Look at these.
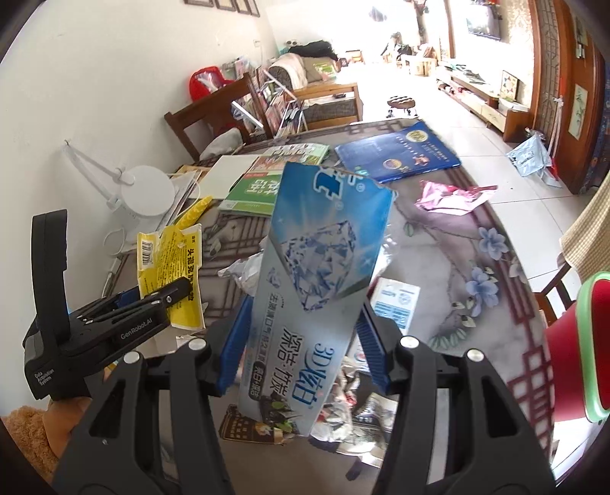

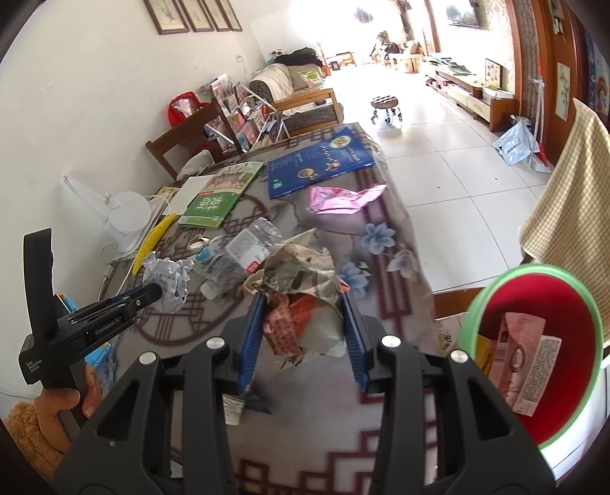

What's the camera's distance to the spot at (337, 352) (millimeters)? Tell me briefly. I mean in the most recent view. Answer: 112 millimetres, roughly.
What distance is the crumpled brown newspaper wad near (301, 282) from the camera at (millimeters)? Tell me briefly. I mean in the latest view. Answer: Roughly 117 millimetres from the viewpoint.
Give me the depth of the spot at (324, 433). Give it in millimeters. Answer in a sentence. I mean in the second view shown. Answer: I'd estimate 205 millimetres.
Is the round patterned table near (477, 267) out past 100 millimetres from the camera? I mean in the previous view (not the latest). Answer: yes
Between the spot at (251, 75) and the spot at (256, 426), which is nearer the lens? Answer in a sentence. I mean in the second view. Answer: The spot at (256, 426) is closer.
